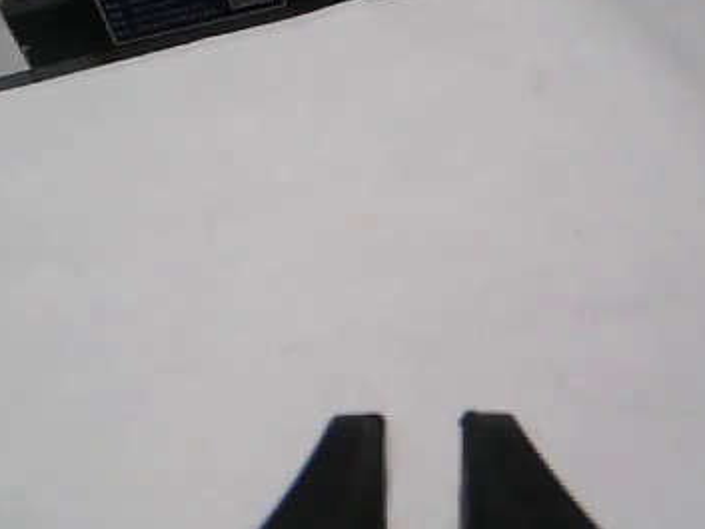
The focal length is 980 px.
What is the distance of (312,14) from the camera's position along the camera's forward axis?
571 mm

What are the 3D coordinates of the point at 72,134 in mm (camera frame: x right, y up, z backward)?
(-148, 69, -532)

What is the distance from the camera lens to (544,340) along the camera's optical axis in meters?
0.33

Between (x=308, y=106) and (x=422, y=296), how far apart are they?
0.536 ft

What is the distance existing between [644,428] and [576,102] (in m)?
0.19

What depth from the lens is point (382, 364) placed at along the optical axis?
1.125 ft

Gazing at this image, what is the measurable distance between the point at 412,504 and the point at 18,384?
17.2 cm

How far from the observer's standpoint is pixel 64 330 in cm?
40.4

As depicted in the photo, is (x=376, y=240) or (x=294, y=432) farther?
(x=376, y=240)

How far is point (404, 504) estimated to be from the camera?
0.974 ft

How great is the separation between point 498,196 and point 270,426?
134 millimetres

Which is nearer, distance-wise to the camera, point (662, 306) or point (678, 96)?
point (662, 306)

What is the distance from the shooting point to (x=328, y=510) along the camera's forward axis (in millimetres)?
93

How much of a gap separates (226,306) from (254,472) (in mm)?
86

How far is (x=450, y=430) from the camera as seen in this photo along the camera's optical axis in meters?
0.31

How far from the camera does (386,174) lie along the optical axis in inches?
16.90

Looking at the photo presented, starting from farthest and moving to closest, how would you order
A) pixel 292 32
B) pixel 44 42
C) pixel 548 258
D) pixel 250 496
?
pixel 44 42, pixel 292 32, pixel 548 258, pixel 250 496

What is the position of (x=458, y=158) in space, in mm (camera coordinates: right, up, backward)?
(46, 46, -425)

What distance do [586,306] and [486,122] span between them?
0.13 meters

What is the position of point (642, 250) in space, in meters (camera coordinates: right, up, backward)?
(0.105, 0.005, -0.351)

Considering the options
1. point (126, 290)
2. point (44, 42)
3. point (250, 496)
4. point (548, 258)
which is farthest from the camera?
point (44, 42)

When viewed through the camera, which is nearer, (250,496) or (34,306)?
(250,496)

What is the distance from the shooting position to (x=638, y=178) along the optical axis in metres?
0.38
